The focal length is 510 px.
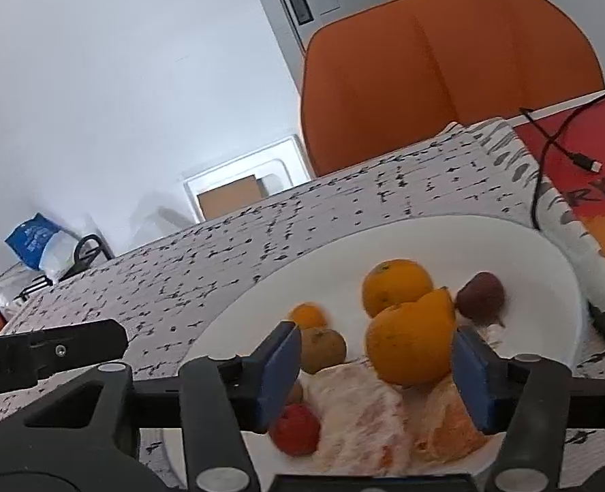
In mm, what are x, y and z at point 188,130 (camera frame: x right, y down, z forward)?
(-424, -414, 1802)

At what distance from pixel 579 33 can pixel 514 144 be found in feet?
1.335

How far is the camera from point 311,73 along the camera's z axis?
0.741m

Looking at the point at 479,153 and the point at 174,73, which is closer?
the point at 479,153

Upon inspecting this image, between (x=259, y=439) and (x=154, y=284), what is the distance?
0.288 meters

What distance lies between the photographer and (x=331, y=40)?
0.755 metres

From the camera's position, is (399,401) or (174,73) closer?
(399,401)

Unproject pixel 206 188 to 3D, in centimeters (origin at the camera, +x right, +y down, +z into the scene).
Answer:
(-36.0, -20.9, 186.2)

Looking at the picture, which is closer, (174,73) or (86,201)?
(174,73)

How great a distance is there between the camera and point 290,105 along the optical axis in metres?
1.721

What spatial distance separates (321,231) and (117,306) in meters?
0.220

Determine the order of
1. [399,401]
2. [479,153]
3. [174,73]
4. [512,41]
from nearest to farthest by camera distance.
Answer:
[399,401], [479,153], [512,41], [174,73]

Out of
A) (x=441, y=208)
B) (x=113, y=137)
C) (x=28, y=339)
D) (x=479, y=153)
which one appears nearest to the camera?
(x=28, y=339)

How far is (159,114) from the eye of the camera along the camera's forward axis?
1785mm

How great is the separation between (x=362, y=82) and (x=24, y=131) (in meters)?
1.710

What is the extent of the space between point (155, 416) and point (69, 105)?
2.013m

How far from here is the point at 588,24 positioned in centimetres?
114.3

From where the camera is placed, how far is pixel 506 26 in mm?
703

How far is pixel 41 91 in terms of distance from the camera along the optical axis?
5.856ft

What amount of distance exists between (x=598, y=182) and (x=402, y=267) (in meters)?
0.181

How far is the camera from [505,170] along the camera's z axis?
38.3cm

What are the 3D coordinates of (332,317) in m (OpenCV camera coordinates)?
(0.017, 0.042, 0.297)

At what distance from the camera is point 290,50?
5.342ft
